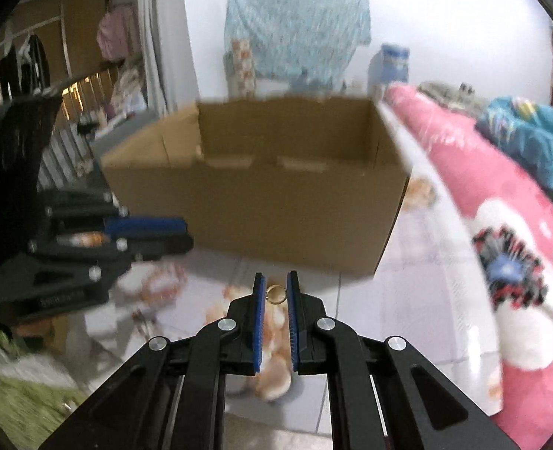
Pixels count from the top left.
viewer distance to the spot at (295, 350) - 7.2 centimeters
viewer distance to the spot at (424, 326) - 13.2 centimeters
viewer distance to the spot at (454, 245) - 17.2 centimeters
viewer distance to the spot at (396, 100) - 59.1 centimeters
